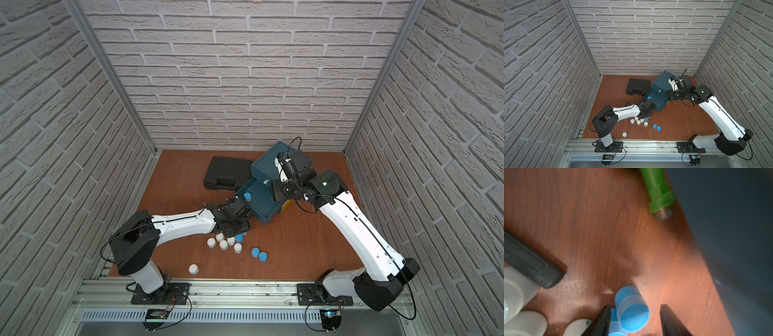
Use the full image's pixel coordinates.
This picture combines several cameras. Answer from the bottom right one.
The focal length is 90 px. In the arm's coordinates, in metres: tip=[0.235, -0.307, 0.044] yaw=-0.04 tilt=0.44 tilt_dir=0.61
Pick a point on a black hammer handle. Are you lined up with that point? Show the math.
Black hammer handle: at (530, 264)
Where the gripper would land: (636, 308)
Offset right in the image ~ -0.085 m
Offset up in the image ~ 0.047 m
Image right, in the arm's axes = (cos(yaw), sin(yaw)) = (cos(-0.04), sin(-0.04)) = (0.999, -0.040)
Image up, in the arm's axes = (-sin(yaw), cos(yaw)) = (0.040, 0.999)
Move = offset right * image right + offset up * image up = -0.085 * (0.999, -0.040) + 0.047 * (0.040, 0.999) = (-0.083, 0.050) m
New position = tip + move = (0.235, -0.307) + (-0.083, 0.050) = (0.152, -0.257) m
Distance to move = sqrt((-0.083)**2 + 0.050**2) = 0.097 m
Lined up (within 0.02 m)? 0.097 >= 0.02, so no
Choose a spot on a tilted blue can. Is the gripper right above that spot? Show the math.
Tilted blue can: at (631, 311)
Where the gripper would land: (636, 308)
Offset right in the image ~ -0.005 m
Offset up in the image ~ -0.002 m
Image right, in the arm's axes = (cos(yaw), sin(yaw)) = (cos(-0.04), sin(-0.04)) = (0.999, -0.040)
Image up, in the arm's axes = (-sin(yaw), cos(yaw)) = (0.040, 0.999)
Move = offset right * image right + offset up * image up = -0.005 * (0.999, -0.040) + (-0.002) * (0.040, 0.999) = (-0.005, -0.002) m
New position = tip + move = (0.235, -0.307) + (-0.005, -0.002) = (0.230, -0.309) m
Distance to move = sqrt((-0.005)**2 + (-0.002)**2) = 0.005 m
Lined up (within 0.02 m)? 0.005 < 0.02, so yes
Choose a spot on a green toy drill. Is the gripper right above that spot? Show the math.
Green toy drill: at (659, 194)
Where the gripper would land: (636, 308)
Offset right in the image ~ 0.026 m
Offset up in the image ~ 0.103 m
Image right, in the arm's axes = (cos(yaw), sin(yaw)) = (cos(-0.04), sin(-0.04)) = (0.999, -0.040)
Image up, in the arm's axes = (-sin(yaw), cos(yaw)) = (0.040, 0.999)
Move = offset right * image right + offset up * image up = 0.026 * (0.999, -0.040) + 0.103 * (0.040, 0.999) = (0.030, 0.102) m
New position = tip + move = (0.235, -0.307) + (0.030, 0.102) = (0.265, -0.205) m
Distance to move = sqrt(0.030**2 + 0.102**2) = 0.106 m
Lined up (within 0.02 m)? 0.106 >= 0.02, so no
